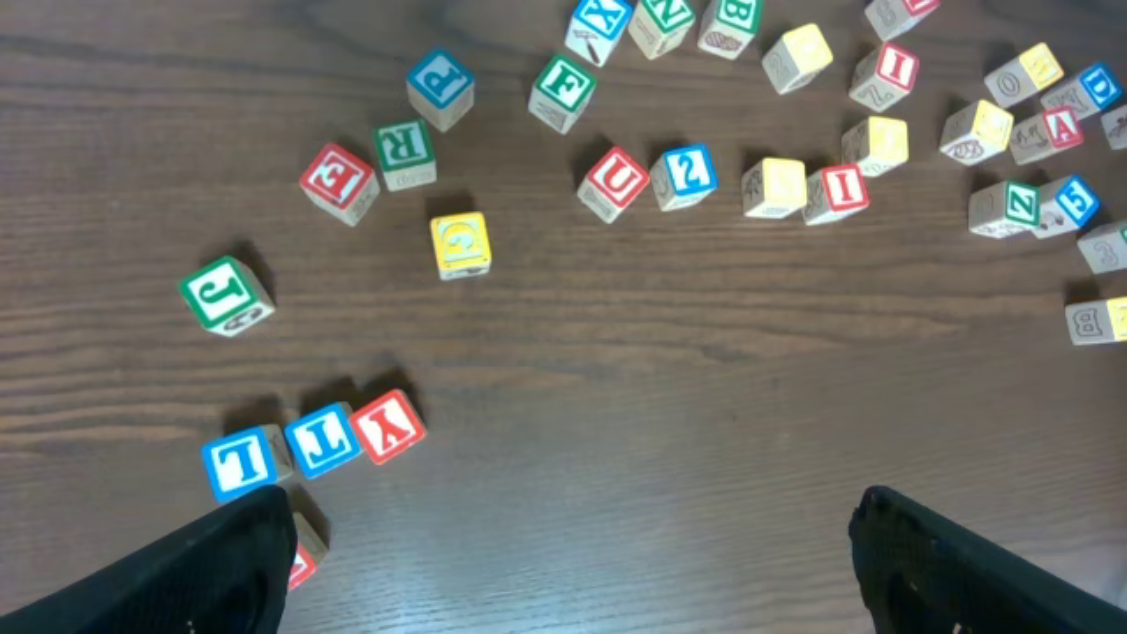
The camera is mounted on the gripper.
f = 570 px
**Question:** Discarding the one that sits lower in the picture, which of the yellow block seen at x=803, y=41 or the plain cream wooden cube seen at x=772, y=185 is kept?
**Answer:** The yellow block.

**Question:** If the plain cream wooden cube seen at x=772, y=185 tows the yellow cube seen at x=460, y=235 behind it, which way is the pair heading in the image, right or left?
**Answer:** Right.

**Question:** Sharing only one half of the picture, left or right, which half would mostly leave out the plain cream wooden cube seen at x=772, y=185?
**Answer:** Left.

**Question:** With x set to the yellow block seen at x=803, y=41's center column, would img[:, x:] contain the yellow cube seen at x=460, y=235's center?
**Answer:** No.

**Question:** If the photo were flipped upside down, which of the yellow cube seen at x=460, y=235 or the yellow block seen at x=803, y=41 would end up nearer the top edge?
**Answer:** The yellow cube.

